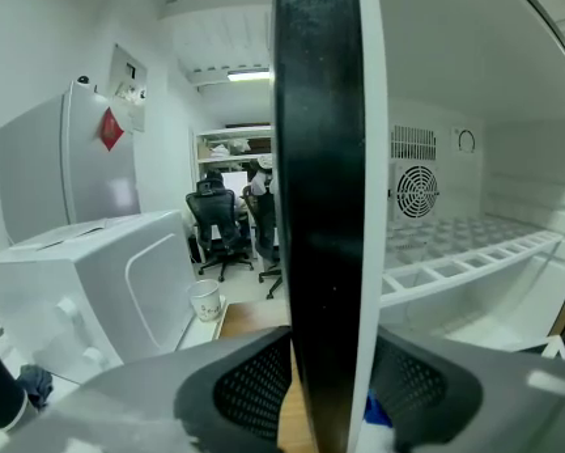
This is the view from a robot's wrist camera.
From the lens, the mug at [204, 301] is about 44.9 centimetres away.
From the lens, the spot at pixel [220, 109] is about 332.9 centimetres away.
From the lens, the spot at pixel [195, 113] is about 298.2 centimetres away.
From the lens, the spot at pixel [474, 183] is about 25.1 centimetres away.
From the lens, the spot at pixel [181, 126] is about 252.0 centimetres away.
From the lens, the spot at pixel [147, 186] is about 176.9 centimetres away.
